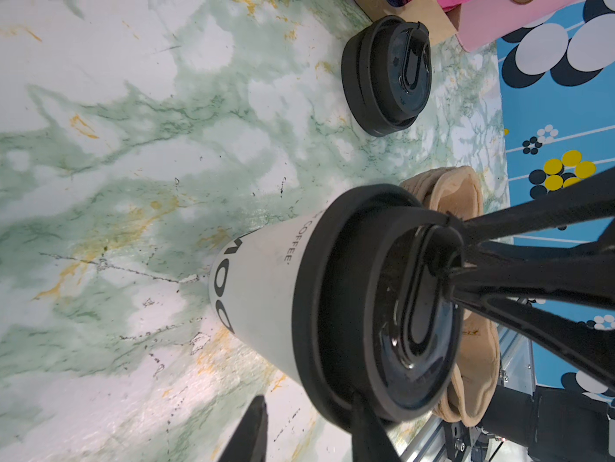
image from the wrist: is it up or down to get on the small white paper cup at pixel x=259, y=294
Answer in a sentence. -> It has to go up to point at the small white paper cup at pixel x=259, y=294.
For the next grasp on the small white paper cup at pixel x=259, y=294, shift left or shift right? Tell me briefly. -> Left, as far as I can tell.
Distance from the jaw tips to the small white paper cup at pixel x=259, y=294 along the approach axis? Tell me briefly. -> Around 0.031 m to go.
